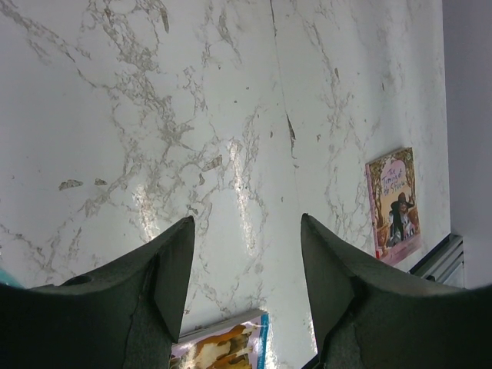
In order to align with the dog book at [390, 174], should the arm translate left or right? Right
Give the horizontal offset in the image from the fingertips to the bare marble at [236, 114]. 13 millimeters left
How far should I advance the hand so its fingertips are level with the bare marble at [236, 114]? 180 millimeters
